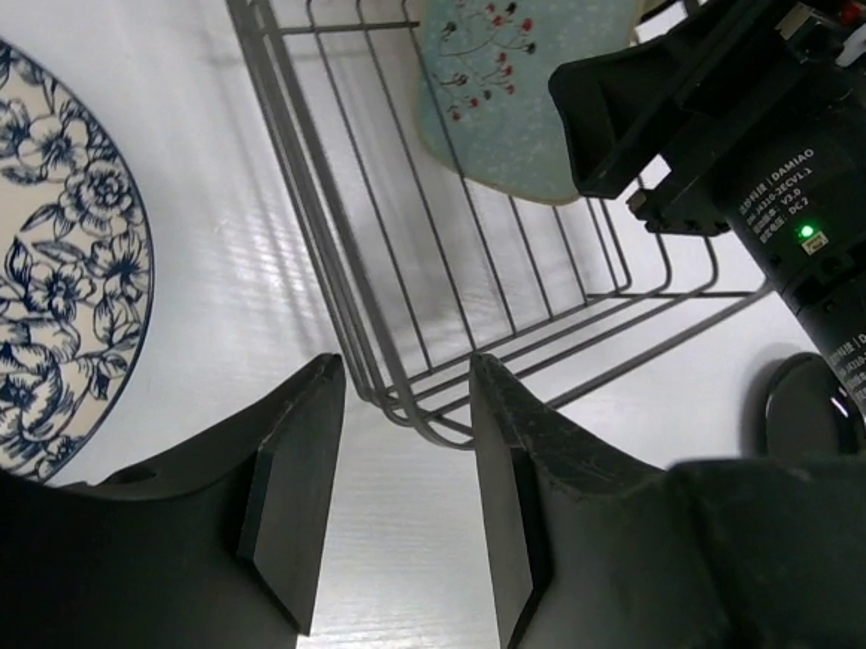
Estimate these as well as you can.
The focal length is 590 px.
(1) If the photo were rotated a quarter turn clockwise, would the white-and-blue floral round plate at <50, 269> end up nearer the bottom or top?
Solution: Top
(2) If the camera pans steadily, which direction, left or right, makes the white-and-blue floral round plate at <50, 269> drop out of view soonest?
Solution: Right
